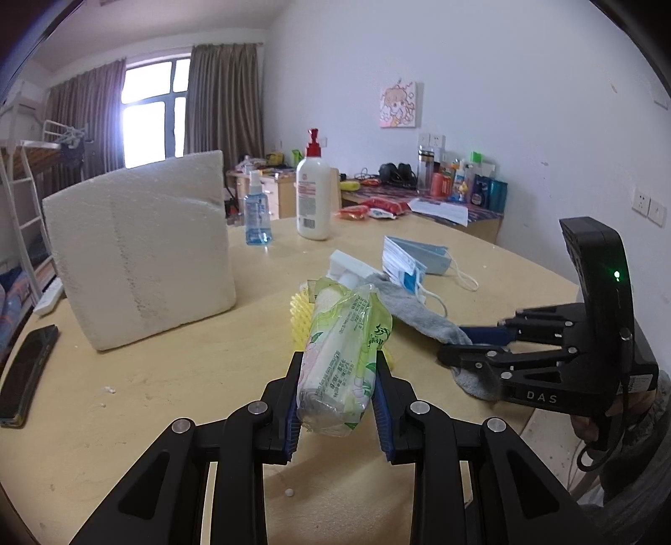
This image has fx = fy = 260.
(1) Do you have the green tissue pack in sight? (Y/N)
Solution: Y
(2) Estimate depth: the surface at (492,432). (in m) Tell me briefly.
Solution: Depth: 0.060 meters.
(3) Give me the range from the camera to the surface at (392,402). (in m) Tell me briefly.
Solution: The camera is 0.082 meters from the surface at (392,402).
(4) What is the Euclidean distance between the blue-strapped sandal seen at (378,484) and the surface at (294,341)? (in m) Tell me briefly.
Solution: I don't see a blue-strapped sandal.
